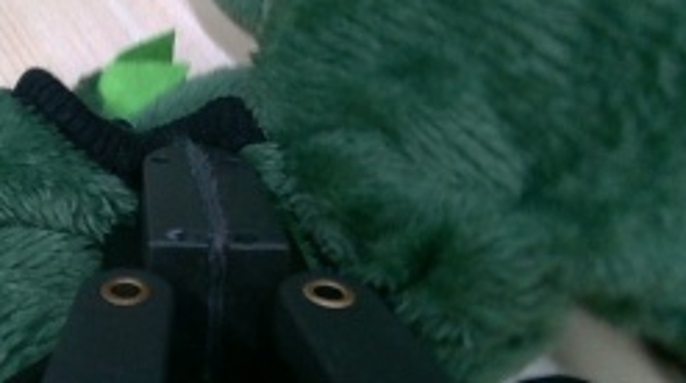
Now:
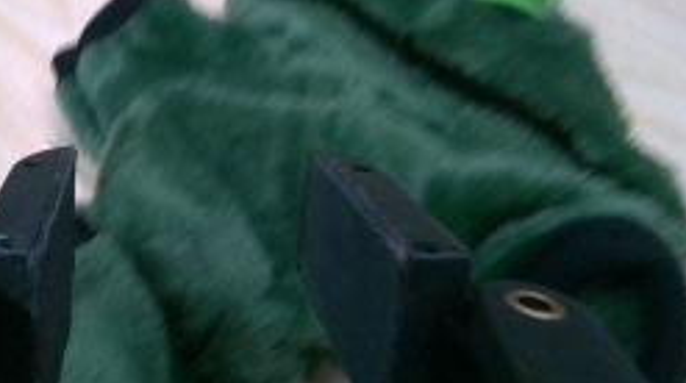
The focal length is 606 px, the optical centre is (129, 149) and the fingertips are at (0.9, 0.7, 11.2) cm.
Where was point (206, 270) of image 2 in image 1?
[413, 169]
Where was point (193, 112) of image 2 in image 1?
out of view
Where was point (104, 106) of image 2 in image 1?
out of view
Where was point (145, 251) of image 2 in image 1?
[312, 147]
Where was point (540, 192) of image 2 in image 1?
out of view
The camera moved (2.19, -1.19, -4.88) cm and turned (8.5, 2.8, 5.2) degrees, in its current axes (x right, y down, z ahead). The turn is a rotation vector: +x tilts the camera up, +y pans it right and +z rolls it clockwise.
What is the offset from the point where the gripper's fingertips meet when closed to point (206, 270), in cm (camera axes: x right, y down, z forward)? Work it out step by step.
Match in image 1: (413, 169)
Lens distortion: small
With the camera's turn undone = (413, 169) rotated by (-8.5, -2.8, -5.2) degrees = (386, 234)
Shift in x = 386 - 206 = 180 px
Pixels from centre = 386 - 129 = 257 px
Depth = (focal length * move right - pixels from centre * move ahead) / shift = (606 * 2.19 - 257 * (-4.88)) / 180 = (1327.14 - (-1254.16)) / 180 = 2581.3 / 180 = 14.3 cm
Right of the camera = (x - centre x) * depth / focal length = (206 - 129) * 14.3 / 606 = 1.8 cm
Down from the camera = (y - centre y) * depth / focal length = (270 - 149) * 14.3 / 606 = 2.9 cm
From the fingertips = (right, down, depth) - fingertips = (1.8, 2.9, 14.3) - (0.9, 0.7, 11.2) = (0.9, 2.2, 3.1) cm
Between the fingers? no
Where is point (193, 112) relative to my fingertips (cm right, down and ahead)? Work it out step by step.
Match in image 1: out of view, so can't triangulate
Estimated depth ≈ 15.6 cm
Right of the camera = (x - centre x) * depth / focal length = (193 - 129) * 15.6 / 606 = 1.6 cm
Down from the camera = (y - centre y) * depth / focal length = (112 - 149) * 15.6 / 606 = -1.0 cm
From the fingertips = (right, down, depth) - fingertips = (1.6, -1.0, 15.6) - (0.9, 0.7, 11.2) = (0.7, -1.7, 4.4) cm
Between the fingers? no
